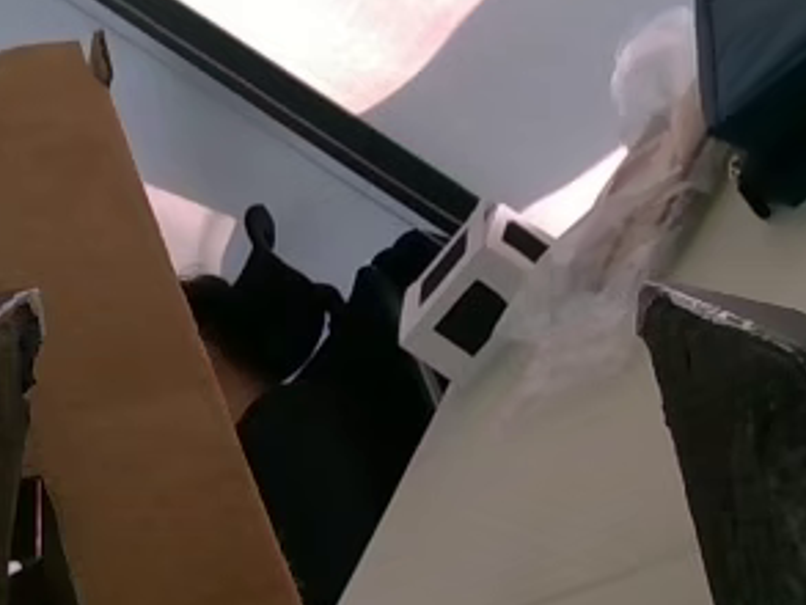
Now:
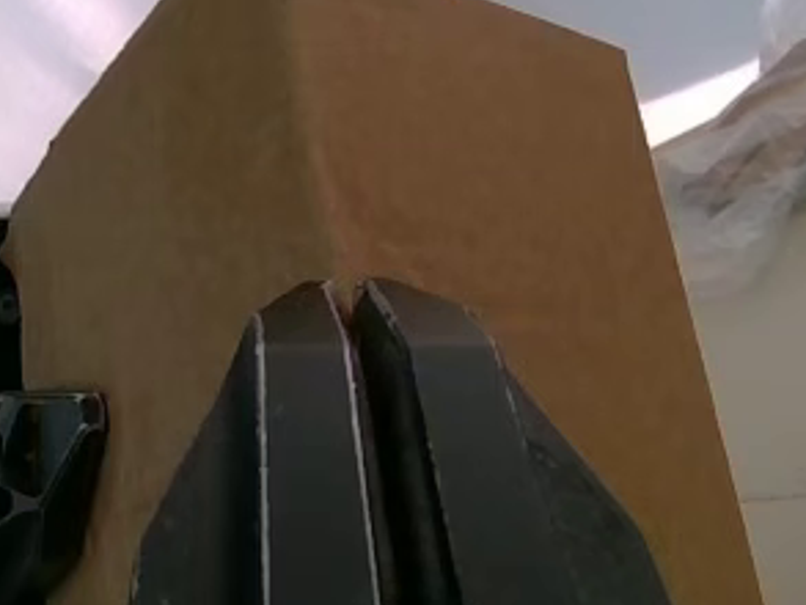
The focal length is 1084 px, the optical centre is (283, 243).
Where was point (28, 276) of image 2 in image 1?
out of view
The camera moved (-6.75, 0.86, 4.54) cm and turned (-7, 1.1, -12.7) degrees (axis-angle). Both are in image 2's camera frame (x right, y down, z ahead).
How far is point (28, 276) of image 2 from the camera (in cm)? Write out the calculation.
In image 1: out of view, so can't triangulate
Depth ~ 21.3 cm
